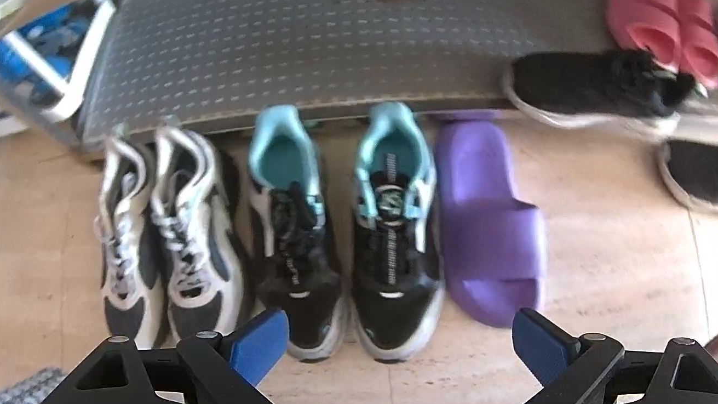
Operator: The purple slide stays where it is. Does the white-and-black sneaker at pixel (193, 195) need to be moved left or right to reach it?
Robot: Right.
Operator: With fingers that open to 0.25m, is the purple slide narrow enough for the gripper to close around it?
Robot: Yes.
